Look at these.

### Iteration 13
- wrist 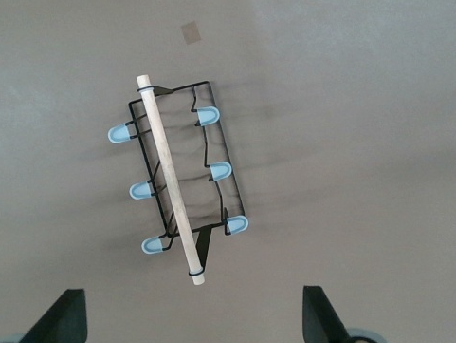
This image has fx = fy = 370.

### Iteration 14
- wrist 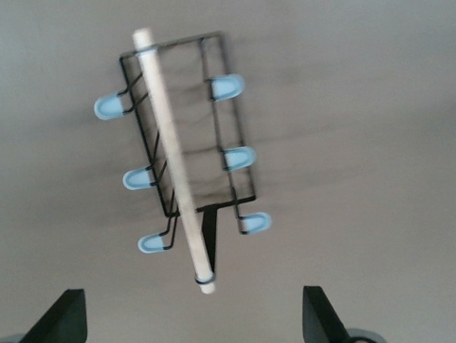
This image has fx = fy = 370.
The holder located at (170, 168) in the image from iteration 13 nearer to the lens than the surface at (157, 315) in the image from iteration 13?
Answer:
yes

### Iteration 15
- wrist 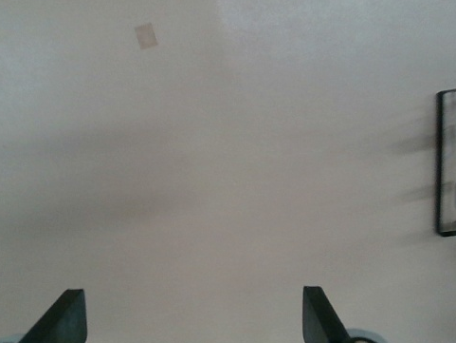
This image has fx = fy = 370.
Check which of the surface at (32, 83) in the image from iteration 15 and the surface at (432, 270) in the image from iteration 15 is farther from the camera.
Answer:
the surface at (432, 270) in the image from iteration 15
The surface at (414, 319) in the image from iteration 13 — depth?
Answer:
roughly 64.0 centimetres
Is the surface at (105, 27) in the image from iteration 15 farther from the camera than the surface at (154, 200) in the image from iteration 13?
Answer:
no
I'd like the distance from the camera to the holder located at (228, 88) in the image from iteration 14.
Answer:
roughly 32.5 centimetres
